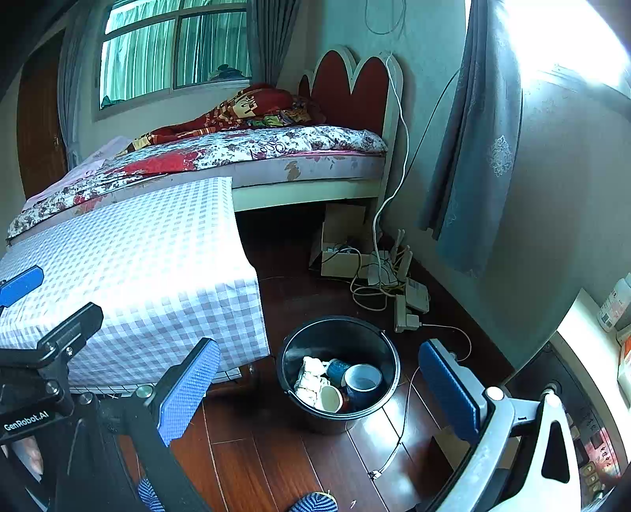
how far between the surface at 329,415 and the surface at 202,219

17.4 in.

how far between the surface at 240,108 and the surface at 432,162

49.2 in.

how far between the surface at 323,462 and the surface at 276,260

33.1 in.

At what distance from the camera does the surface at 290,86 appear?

67.5 in.

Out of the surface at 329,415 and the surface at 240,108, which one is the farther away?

The surface at 240,108.

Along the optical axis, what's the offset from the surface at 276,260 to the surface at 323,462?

-24.8 in.

